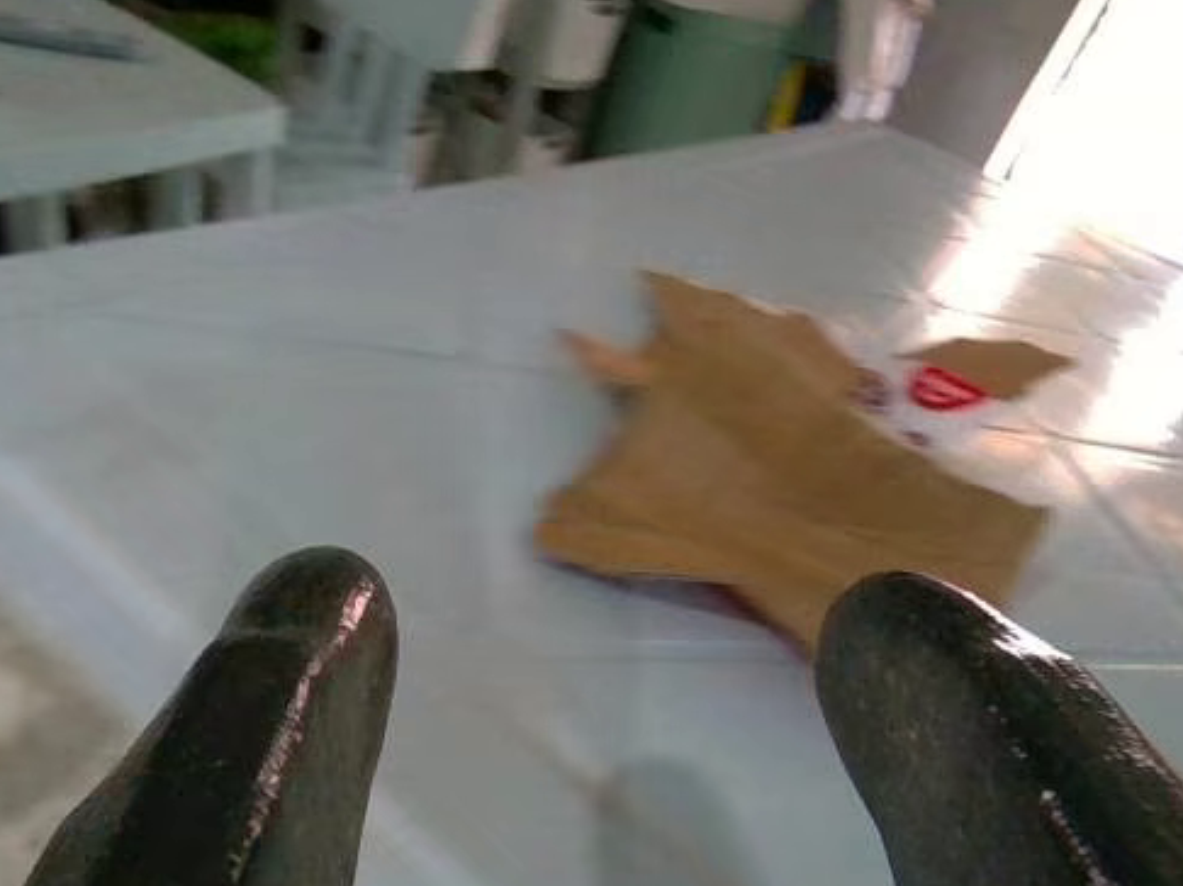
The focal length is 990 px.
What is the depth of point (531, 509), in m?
0.23
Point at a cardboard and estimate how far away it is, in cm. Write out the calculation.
Position in the image: (746, 480)
Opposite edges: (627, 418), (1025, 554)
Apparent span = √((1025 - 627)² + (554 - 418)²) = 421 px
True span ≈ 10.5 cm
Depth = focal length × true span / apparent span = 990 × 10.5 / 421 = 24.7 cm
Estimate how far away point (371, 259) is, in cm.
30.4
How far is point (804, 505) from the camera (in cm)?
24.6
